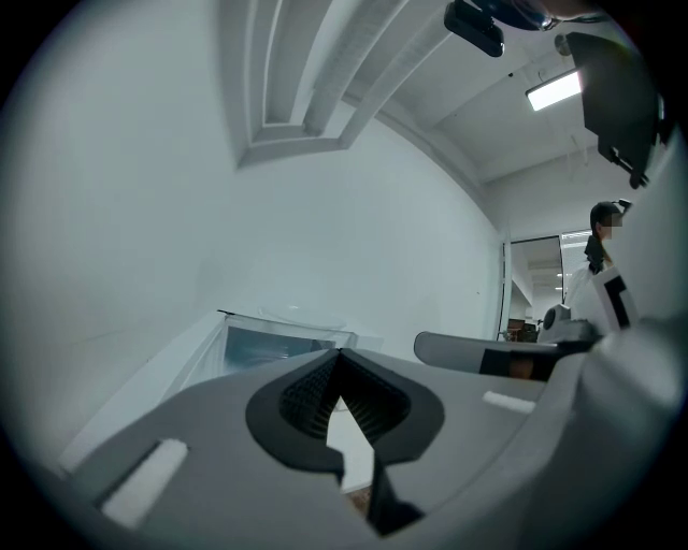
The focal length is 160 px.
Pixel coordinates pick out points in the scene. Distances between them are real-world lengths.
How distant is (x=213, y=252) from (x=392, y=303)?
0.950m

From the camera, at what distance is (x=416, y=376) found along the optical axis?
69 mm

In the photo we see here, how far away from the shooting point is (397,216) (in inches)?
39.12

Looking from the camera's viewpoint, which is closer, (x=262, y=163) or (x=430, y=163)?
(x=262, y=163)

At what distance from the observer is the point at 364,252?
2.864ft

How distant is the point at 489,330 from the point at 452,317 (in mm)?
1130

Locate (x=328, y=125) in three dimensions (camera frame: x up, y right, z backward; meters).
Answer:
(0.966, -0.102, -0.836)

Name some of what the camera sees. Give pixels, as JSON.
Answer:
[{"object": "bright doorway", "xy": [532, 289]}, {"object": "ceiling light", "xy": [554, 91]}]

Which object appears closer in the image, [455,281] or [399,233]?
[399,233]

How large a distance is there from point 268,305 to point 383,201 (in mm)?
874

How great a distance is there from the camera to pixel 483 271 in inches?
61.63

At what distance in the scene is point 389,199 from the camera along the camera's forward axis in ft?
3.209

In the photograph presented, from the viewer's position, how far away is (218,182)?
1.723ft

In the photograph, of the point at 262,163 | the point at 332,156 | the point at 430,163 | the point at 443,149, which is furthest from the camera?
the point at 443,149

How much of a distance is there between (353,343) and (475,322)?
1.779 m

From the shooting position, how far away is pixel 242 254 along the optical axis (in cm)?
62.5

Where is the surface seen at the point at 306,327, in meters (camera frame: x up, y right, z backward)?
(-0.131, -0.091, -0.382)

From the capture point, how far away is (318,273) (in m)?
0.760
